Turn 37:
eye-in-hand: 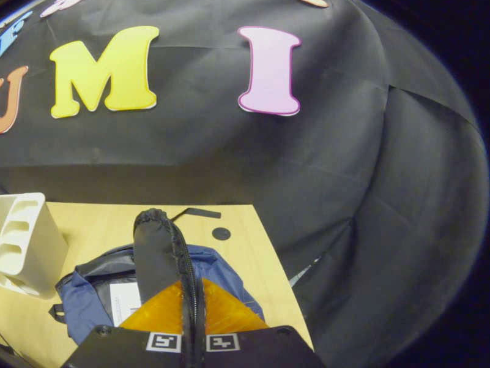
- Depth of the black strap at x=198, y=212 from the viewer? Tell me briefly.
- I'd estimate 64.6 centimetres.
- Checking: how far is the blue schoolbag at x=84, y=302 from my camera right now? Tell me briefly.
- The camera is 23.3 centimetres from the blue schoolbag at x=84, y=302.
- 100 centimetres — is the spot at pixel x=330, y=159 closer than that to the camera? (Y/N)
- Y.
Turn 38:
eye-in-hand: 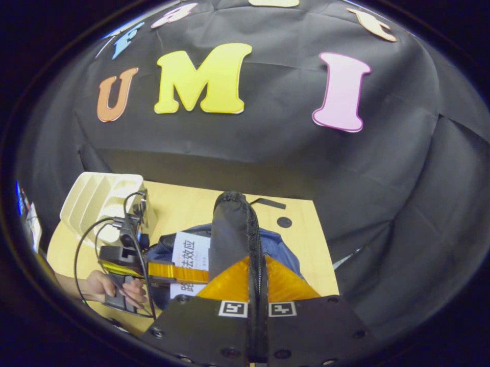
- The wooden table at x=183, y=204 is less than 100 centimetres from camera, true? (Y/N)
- Y.
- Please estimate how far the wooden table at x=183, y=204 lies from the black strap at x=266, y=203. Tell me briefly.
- Estimated: 34.0 centimetres.
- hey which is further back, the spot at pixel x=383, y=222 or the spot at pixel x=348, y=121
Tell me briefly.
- The farther one is the spot at pixel x=383, y=222.
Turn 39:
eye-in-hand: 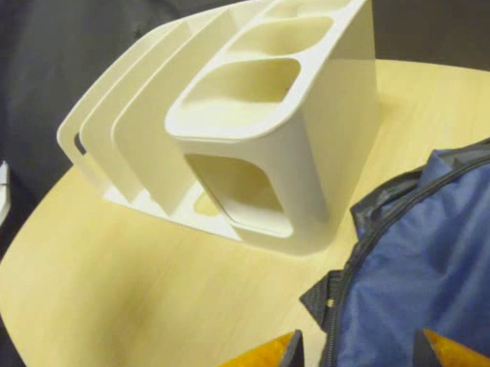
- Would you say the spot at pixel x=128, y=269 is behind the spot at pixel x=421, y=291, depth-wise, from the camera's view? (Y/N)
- Y.
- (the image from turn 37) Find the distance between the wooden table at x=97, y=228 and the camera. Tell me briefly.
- Roughly 47.8 centimetres from the viewpoint.
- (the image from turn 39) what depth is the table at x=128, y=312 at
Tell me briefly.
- The depth is 32.5 centimetres.
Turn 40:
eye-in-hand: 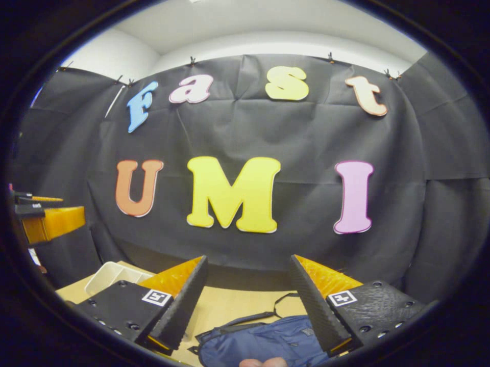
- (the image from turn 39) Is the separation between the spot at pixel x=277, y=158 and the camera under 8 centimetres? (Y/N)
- N.
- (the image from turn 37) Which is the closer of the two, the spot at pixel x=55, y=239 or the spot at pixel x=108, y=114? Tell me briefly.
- The spot at pixel x=55, y=239.
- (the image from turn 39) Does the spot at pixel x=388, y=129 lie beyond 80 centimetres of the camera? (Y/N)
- N.
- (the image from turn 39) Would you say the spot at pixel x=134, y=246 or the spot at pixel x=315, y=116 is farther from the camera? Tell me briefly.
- It would be the spot at pixel x=134, y=246.
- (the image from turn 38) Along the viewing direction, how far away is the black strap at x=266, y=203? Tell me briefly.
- The camera is 66.8 centimetres from the black strap at x=266, y=203.
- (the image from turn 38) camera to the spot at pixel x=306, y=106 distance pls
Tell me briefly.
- That's 44.0 centimetres.
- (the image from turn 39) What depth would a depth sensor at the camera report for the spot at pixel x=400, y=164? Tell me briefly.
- Close to 31.6 centimetres.
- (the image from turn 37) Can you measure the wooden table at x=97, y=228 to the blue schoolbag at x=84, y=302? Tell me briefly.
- approx 30.7 centimetres
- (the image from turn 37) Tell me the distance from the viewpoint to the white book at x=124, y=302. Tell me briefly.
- It's about 27.6 centimetres away.
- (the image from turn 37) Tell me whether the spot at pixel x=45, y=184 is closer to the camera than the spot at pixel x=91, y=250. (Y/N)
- N.
